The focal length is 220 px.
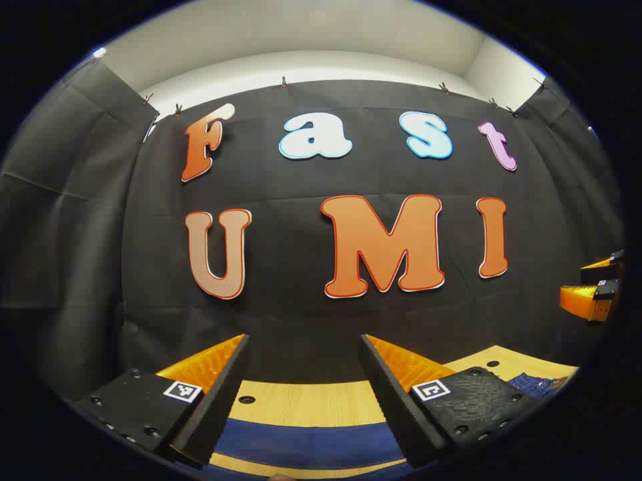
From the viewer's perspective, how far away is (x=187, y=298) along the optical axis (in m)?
0.67

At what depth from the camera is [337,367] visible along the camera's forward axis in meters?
0.68

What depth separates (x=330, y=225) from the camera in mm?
653

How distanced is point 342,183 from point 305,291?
1.328 feet

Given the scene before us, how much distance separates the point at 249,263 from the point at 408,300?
0.53 meters

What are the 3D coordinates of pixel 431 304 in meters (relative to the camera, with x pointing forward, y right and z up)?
(0.613, 0.370, -0.237)

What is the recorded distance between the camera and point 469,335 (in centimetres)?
61.5

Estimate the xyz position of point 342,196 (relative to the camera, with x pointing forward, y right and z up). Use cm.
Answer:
(63.9, 6.5, 15.2)

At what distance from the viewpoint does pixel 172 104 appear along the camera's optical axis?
2.304 ft

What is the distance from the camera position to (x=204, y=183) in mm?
690

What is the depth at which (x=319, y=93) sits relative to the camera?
0.72 m

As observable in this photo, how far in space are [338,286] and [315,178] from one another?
391 millimetres

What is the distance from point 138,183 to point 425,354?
4.374ft

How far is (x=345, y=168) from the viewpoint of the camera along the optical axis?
0.66 m

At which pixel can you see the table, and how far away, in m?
[311, 403], 0.530 m

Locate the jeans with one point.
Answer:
(305,444)
